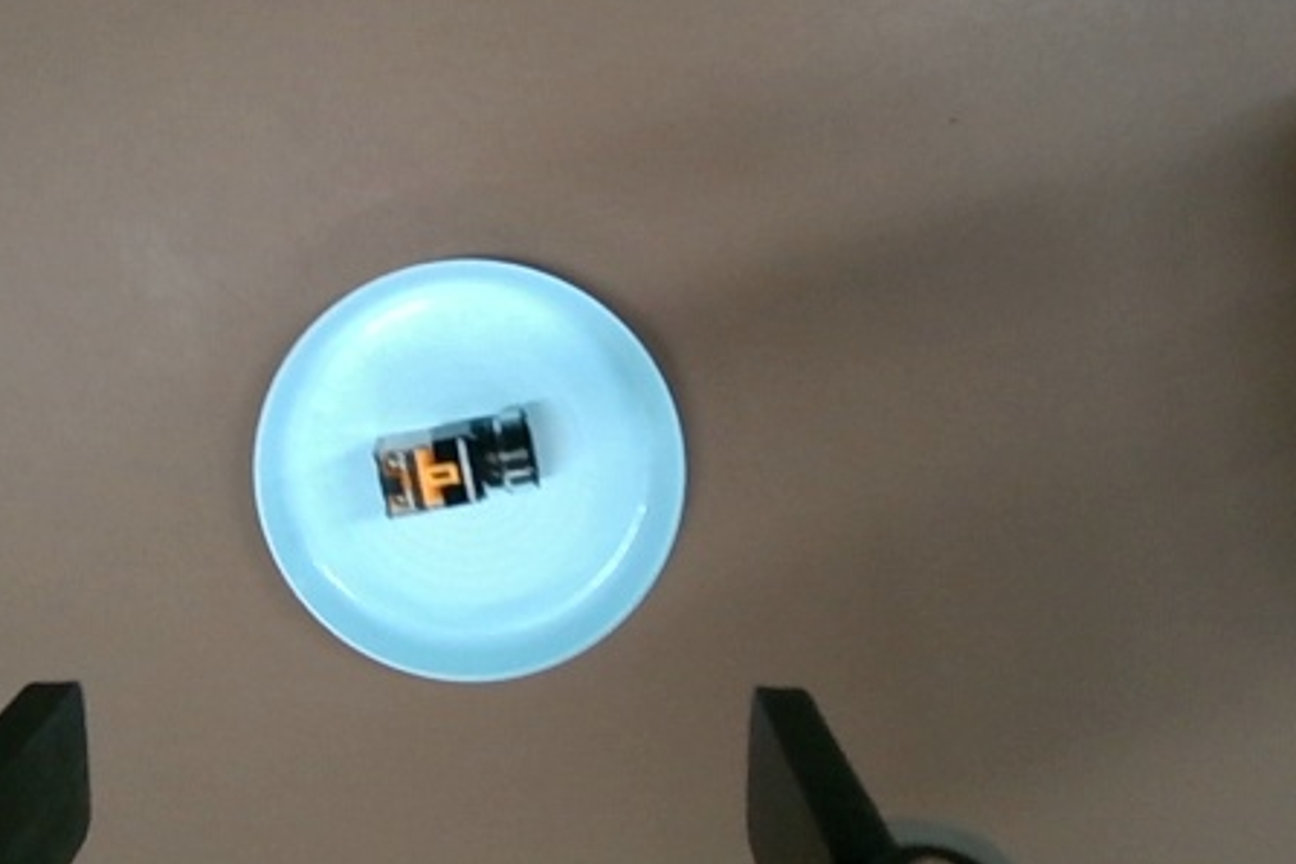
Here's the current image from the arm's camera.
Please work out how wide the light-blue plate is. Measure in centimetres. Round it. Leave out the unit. 18
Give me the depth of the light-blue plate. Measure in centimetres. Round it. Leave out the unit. 50
